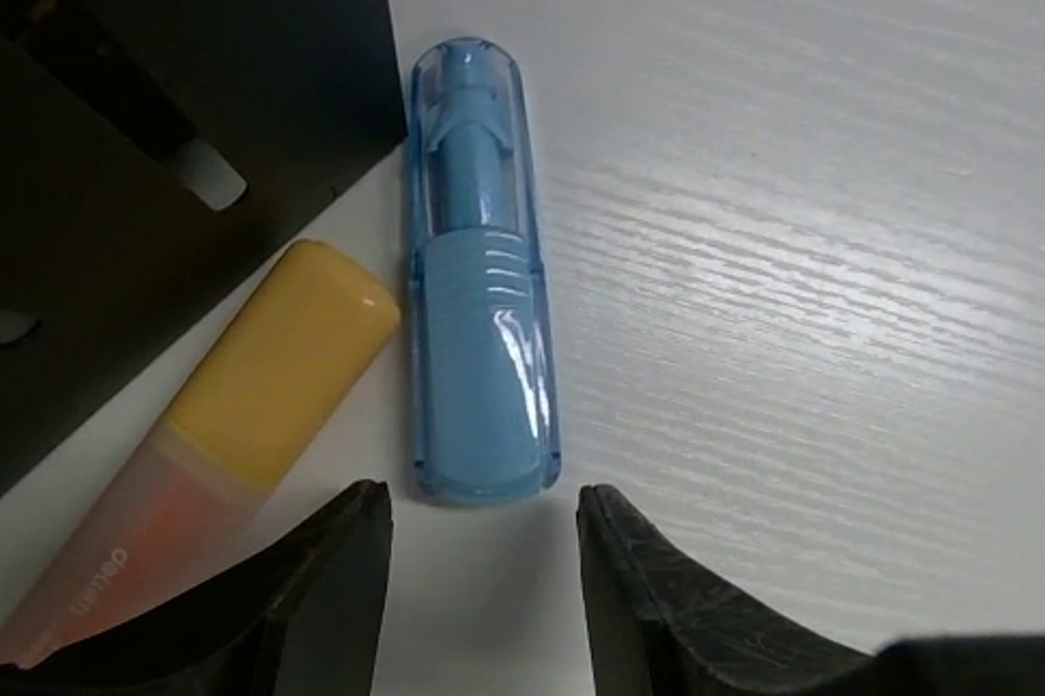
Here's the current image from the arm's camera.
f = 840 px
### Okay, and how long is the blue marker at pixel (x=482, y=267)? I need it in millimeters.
~85 millimeters

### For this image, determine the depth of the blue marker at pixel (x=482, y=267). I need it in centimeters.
~14.7 centimeters

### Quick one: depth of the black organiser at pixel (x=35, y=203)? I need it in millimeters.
~85 millimeters

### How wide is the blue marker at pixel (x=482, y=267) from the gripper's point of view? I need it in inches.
~0.9 inches

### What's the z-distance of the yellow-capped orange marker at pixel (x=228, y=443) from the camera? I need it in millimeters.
~140 millimeters

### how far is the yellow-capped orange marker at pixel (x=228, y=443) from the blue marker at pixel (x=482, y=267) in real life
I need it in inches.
~2.1 inches

